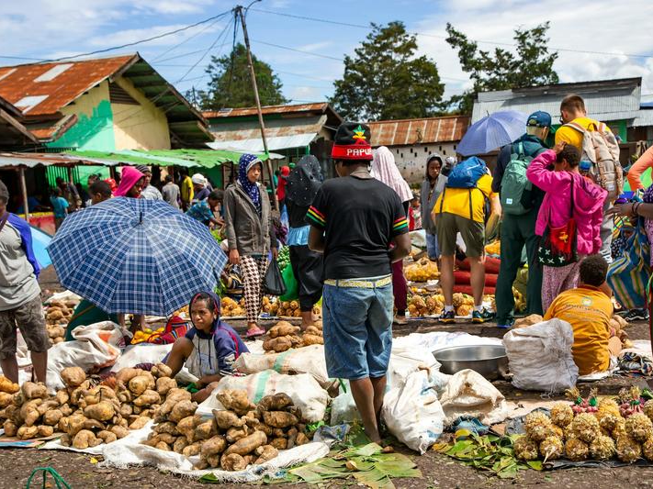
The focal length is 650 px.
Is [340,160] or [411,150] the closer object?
[340,160]

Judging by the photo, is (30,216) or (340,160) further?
(30,216)

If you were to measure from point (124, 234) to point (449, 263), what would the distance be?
3.62 m

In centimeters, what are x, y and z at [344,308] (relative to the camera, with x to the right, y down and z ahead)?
(11, 38, 385)

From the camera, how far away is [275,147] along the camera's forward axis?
90.7 feet

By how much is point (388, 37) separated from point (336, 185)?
155 ft

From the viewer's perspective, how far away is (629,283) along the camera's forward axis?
6.40 meters

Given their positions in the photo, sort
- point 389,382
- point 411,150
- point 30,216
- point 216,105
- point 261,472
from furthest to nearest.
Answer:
point 216,105
point 411,150
point 30,216
point 389,382
point 261,472

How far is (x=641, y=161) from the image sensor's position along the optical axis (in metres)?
6.85

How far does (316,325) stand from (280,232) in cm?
156

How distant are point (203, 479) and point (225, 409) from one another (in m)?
0.51

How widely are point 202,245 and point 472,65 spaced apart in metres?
39.7

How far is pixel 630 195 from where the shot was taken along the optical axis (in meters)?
7.57

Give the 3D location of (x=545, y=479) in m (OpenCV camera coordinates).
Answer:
(1.21, 1.30, 3.60)

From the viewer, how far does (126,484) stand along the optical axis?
12.7ft

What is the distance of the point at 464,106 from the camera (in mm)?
43900

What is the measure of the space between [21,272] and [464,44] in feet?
133

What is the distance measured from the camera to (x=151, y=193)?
10217 mm

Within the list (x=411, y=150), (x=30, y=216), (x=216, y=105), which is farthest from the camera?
(x=216, y=105)

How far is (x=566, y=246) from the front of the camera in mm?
5915

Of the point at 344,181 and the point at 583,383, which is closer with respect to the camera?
the point at 344,181

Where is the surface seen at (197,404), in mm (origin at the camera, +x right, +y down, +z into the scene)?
(-931, 1157, 4699)

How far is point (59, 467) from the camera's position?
13.4ft
